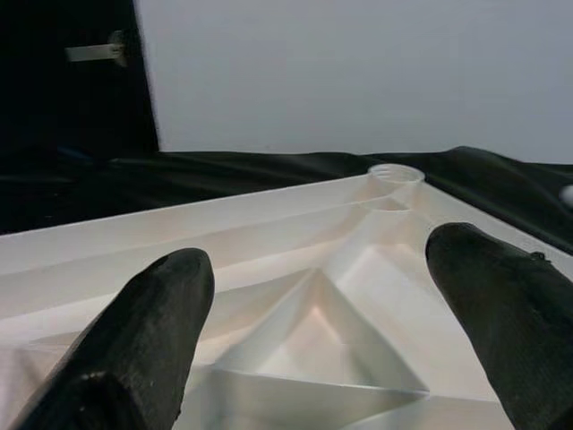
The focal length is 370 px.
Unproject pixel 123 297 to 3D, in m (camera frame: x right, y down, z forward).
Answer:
(-0.033, 0.016, 0.070)

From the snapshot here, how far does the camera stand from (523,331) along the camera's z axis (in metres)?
0.066

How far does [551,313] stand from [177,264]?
0.074m

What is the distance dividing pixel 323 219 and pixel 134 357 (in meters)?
0.277

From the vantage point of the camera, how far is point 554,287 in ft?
0.213

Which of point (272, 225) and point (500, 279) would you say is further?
point (272, 225)

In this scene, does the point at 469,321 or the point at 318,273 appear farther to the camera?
the point at 318,273

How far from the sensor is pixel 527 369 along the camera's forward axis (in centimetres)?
6.6

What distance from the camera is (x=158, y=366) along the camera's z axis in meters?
0.067

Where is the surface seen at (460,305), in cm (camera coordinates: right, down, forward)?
(4.1, 2.3, 9.0)

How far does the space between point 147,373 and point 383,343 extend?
195 millimetres

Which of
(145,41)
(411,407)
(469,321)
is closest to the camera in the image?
(469,321)

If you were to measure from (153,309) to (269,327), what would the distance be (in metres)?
0.181

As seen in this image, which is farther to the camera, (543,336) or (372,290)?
(372,290)

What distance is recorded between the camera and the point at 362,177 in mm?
387

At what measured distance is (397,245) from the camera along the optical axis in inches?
13.24

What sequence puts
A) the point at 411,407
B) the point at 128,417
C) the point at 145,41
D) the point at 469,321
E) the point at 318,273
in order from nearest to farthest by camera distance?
1. the point at 128,417
2. the point at 469,321
3. the point at 411,407
4. the point at 318,273
5. the point at 145,41

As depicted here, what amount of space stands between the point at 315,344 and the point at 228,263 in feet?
0.322

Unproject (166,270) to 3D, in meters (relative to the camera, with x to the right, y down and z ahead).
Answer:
(-0.028, 0.013, 0.081)

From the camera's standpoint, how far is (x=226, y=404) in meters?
0.186

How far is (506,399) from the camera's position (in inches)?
2.86

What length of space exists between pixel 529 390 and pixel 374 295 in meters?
0.217

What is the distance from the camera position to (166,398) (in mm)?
70
